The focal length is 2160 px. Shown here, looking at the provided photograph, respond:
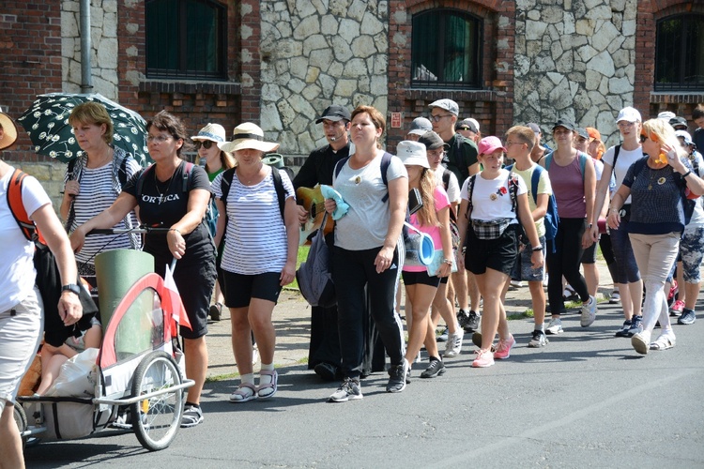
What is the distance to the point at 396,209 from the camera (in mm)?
14852

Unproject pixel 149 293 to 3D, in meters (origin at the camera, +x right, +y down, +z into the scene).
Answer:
(-1.19, 0.34, 12.64)

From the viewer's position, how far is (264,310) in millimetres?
15016

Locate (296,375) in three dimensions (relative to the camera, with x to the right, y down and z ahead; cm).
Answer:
(-45, 115, 1748)

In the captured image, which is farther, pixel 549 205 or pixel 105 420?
pixel 549 205

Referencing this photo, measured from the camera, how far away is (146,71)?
32.3 metres

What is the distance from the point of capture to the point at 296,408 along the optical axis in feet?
48.7

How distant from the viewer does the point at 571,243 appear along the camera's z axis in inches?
851

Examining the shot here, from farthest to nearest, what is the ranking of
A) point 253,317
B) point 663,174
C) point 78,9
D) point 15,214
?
point 78,9 → point 663,174 → point 253,317 → point 15,214

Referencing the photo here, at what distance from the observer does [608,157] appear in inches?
863

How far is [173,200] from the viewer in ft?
45.8

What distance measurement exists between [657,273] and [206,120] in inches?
597

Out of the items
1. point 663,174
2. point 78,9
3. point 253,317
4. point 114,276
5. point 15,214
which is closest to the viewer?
point 15,214

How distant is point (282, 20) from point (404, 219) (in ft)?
61.5

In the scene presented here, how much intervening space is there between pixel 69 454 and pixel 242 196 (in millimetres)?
3268

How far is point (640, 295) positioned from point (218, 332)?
4096 mm

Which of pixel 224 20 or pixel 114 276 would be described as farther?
pixel 224 20

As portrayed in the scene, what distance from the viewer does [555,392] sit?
51.0 ft

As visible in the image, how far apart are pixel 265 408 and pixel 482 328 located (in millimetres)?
3519

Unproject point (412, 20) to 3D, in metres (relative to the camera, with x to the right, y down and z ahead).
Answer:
(1.00, -3.56, 35.75)

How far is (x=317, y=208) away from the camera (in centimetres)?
1692

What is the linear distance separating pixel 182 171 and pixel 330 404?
210 cm

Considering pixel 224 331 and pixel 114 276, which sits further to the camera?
pixel 224 331
